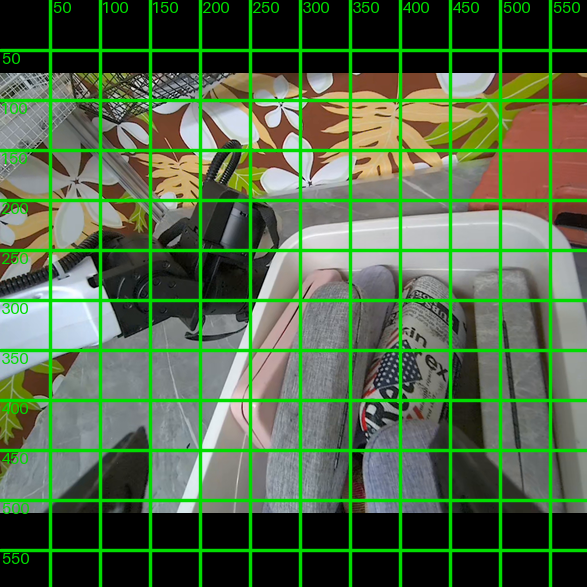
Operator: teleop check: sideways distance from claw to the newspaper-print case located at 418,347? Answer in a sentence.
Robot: The left/right displacement of the newspaper-print case located at 418,347 relative to the tool tip is 0.099 m to the right.
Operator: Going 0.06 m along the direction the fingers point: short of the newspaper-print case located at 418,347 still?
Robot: Yes
